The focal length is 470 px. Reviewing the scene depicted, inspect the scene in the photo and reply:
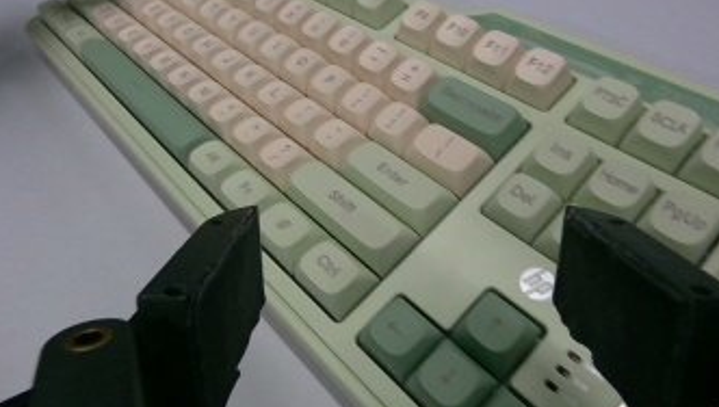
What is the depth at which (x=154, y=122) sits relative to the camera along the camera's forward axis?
0.666 ft

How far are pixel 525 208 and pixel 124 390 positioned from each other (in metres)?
0.117

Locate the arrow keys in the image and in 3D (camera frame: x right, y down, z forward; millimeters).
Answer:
[455, 362], at (25, 41, 121)

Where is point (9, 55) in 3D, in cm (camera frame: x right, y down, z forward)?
(-23.2, -9.9, 31.5)

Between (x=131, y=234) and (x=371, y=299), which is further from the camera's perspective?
(x=131, y=234)

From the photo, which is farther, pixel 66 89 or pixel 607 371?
pixel 66 89

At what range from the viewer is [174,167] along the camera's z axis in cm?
19.0

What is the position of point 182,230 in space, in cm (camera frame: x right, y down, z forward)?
(-7.4, 1.1, 20.0)

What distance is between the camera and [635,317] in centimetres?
7.2

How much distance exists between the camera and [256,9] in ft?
0.760

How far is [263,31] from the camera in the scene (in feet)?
0.723

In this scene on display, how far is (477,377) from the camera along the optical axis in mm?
118

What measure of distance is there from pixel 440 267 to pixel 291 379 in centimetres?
6.2

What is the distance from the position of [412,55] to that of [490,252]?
0.094 meters

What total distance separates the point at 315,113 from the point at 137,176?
10.0cm

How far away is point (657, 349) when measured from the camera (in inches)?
2.65

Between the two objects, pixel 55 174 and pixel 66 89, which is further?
pixel 66 89

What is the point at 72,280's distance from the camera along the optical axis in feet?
0.643
